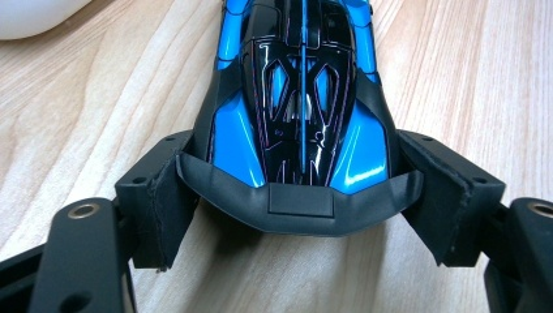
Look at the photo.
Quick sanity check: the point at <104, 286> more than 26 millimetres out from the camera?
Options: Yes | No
Yes
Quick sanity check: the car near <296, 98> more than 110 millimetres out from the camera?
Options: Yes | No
No
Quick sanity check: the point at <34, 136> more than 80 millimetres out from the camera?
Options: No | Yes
Yes
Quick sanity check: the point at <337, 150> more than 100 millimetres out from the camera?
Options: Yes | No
No
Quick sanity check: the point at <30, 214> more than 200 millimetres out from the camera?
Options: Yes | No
No
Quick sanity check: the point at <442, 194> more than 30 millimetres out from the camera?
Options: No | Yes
Yes
